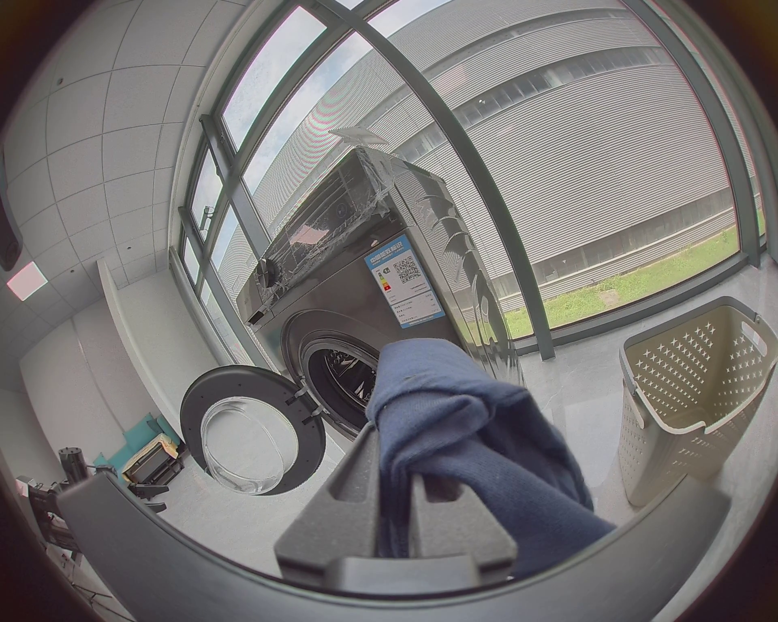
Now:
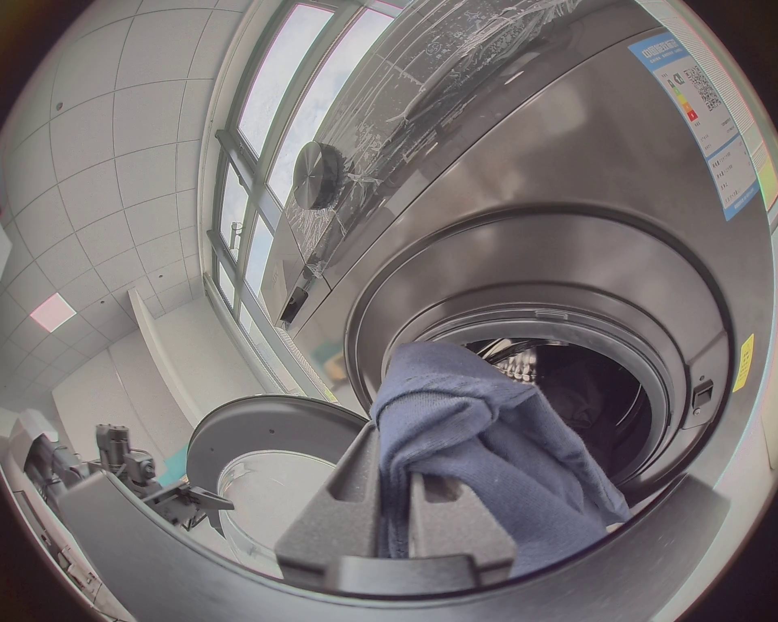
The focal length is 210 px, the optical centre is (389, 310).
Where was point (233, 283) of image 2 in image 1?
[199, 261]
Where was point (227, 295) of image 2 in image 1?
[191, 271]
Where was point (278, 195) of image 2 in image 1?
[251, 189]
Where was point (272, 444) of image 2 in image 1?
[239, 393]
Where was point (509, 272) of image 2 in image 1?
[331, 327]
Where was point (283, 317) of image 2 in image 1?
[250, 321]
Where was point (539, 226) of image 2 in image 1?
[335, 317]
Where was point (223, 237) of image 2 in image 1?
[194, 217]
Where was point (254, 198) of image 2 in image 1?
[228, 189]
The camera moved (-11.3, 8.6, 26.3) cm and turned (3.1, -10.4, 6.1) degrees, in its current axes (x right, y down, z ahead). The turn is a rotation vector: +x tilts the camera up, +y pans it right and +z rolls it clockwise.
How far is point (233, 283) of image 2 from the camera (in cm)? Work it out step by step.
In image 1: (199, 261)
Lens distortion: too large to triangulate
Depth by eye ≈ 234.0 cm
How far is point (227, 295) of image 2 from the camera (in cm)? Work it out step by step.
In image 1: (191, 271)
Lens distortion: too large to triangulate
Depth by eye ≈ 292.9 cm
